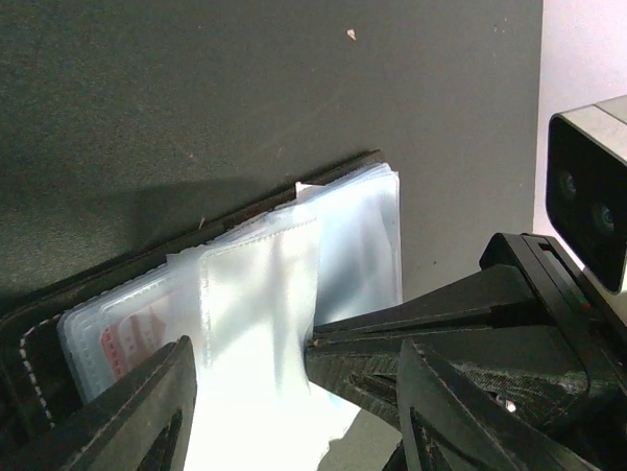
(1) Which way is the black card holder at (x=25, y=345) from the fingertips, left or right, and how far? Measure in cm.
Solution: Left 5.3 centimeters
